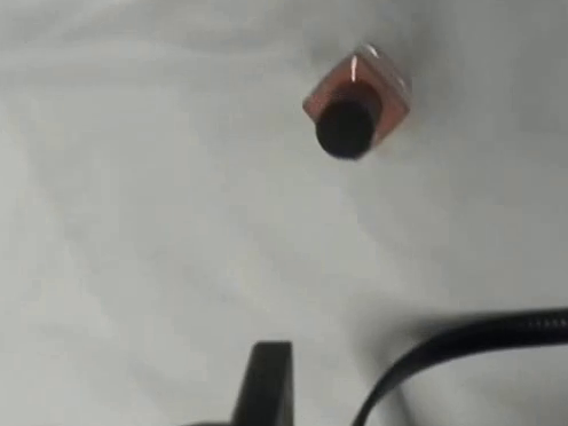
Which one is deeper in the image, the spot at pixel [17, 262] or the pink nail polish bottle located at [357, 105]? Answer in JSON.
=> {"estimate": "spot at pixel [17, 262]"}
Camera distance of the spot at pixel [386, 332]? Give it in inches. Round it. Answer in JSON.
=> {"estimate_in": 14}
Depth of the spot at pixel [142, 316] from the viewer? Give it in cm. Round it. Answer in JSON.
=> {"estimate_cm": 36}
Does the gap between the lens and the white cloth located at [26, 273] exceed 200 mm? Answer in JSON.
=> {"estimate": true}
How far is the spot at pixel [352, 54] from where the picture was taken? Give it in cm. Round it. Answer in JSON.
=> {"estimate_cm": 30}
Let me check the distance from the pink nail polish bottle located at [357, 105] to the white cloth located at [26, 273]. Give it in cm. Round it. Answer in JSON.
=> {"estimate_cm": 18}
